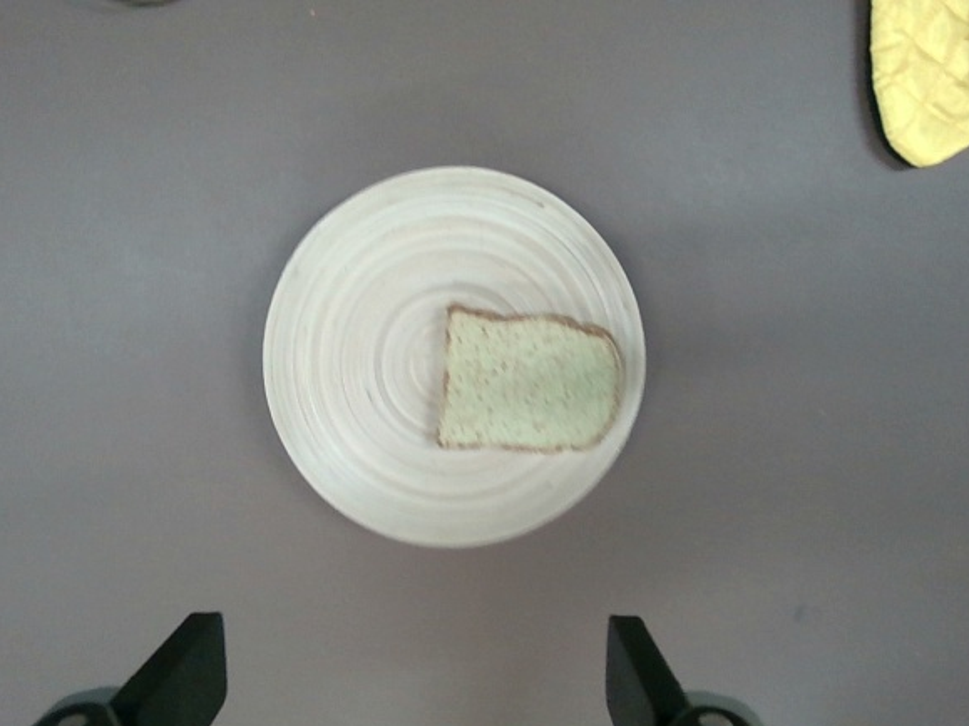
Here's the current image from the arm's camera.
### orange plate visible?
No

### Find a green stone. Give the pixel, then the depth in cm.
I'd need a view that shows the green stone, and this one doesn't.

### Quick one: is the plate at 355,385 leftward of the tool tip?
Yes

